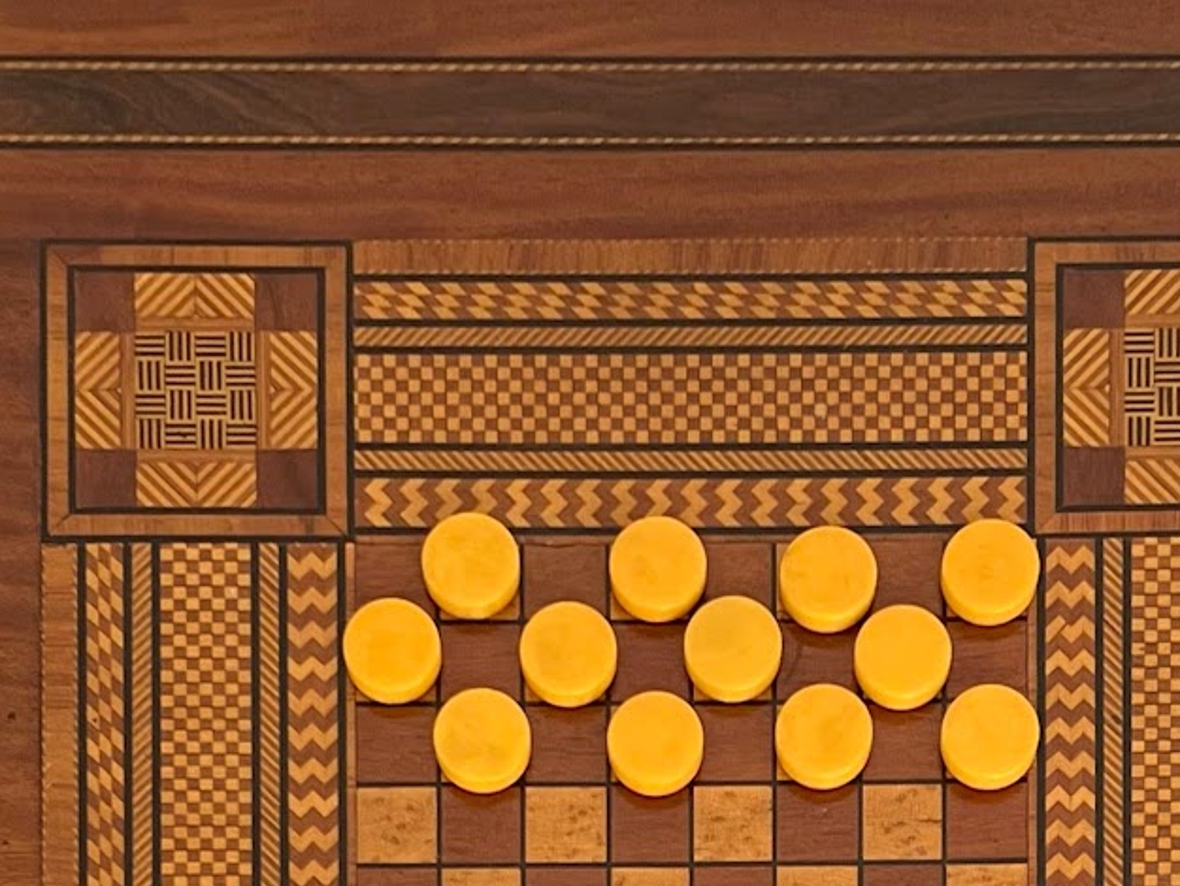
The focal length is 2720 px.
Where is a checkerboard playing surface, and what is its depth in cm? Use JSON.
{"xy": [681, 864], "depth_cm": 92.0}
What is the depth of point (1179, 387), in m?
0.92
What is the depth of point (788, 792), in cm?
92.2
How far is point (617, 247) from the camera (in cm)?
92.4
